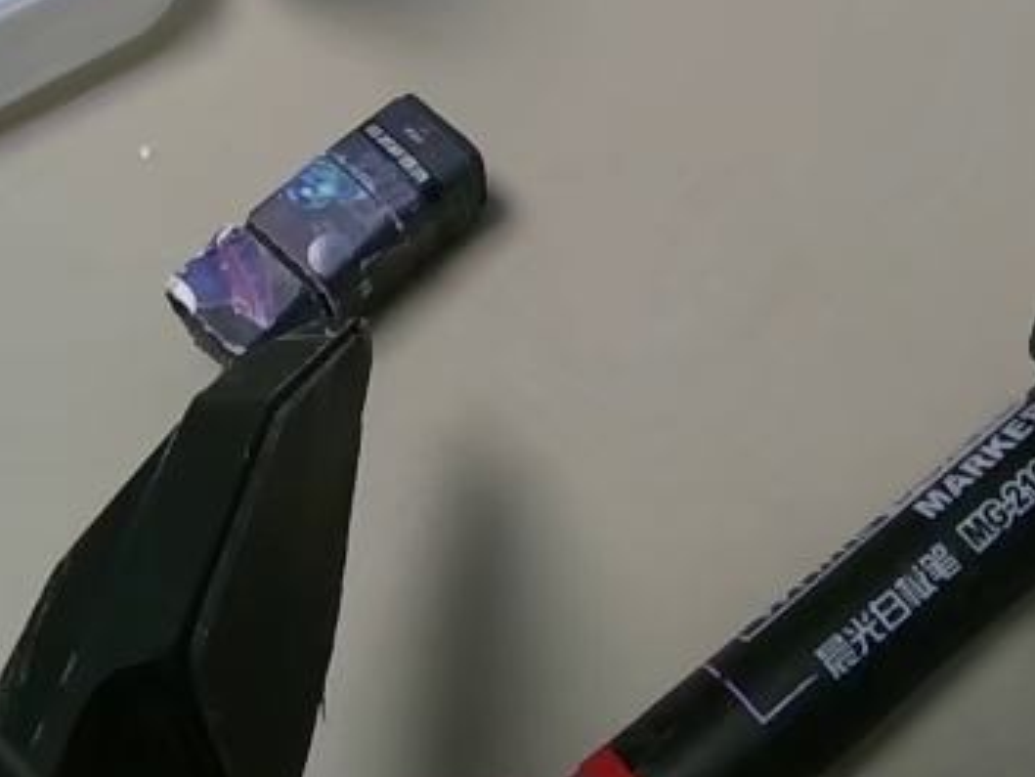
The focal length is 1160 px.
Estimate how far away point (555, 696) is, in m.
0.140
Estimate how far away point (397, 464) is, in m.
0.151
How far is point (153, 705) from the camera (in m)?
0.075
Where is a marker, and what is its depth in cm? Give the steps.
Pixel: (816, 672)
Opposite edges: (800, 581), (902, 702)
Apparent size = √((902 − 800)² + (702 − 581)²) = 158 px
True size ≈ 1.8 cm
Depth = focal length × true size ÷ apparent size = 1160 × 1.8 ÷ 158 = 13.2 cm
